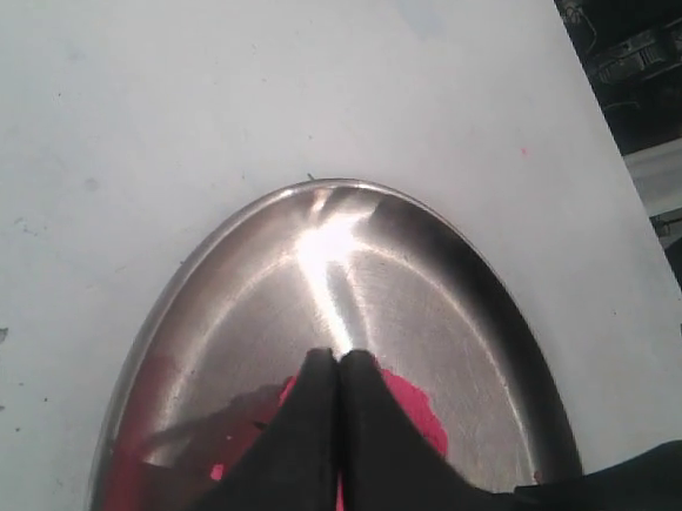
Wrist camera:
Q: I'm wondering how far pixel (195, 361) is from pixel (644, 402). Give it in centimeters.
A: 38.9 cm
Q: Can you tell if pixel (487, 464) is closer to the camera than pixel (62, 93)?
A: nope
Q: Length of the straight line joining pixel (91, 74) and pixel (62, 93) (centimeters)?
A: 1.3 cm
Q: How far back from the lens is pixel (607, 367) (centimeters)?
A: 41.4 cm
Q: Give the depth of pixel (195, 361) relative to the camera. Give it in centimeters.
A: 17.6 cm
Q: Say the depth of pixel (288, 484). Give it in centimeters.
A: 7.1 cm
